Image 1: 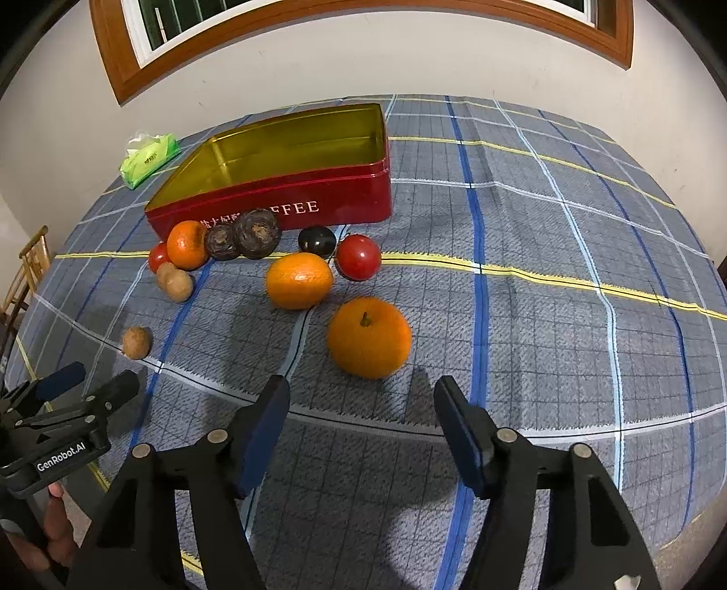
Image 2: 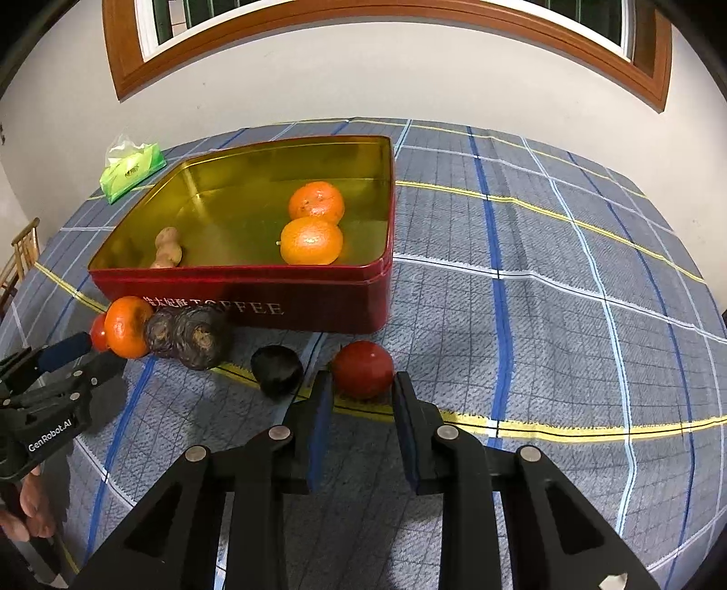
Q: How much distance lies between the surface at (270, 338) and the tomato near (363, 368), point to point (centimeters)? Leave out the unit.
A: 6.8
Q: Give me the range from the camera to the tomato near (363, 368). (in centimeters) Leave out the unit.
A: 11.6
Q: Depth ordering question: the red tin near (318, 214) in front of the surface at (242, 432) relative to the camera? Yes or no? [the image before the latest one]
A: No.
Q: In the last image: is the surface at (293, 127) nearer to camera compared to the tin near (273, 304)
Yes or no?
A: No.
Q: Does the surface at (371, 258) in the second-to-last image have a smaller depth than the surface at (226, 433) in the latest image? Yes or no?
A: No.
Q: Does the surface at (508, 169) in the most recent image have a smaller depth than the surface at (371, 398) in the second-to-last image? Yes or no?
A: No.
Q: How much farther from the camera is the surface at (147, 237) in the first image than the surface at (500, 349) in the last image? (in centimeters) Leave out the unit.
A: 11.6
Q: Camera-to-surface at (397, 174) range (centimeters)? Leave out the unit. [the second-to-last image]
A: 25.2
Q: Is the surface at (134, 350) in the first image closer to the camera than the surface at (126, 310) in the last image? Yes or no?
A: No.
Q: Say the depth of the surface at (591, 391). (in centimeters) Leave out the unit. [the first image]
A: 11.9
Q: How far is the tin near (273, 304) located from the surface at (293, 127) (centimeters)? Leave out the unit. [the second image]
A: 42.3
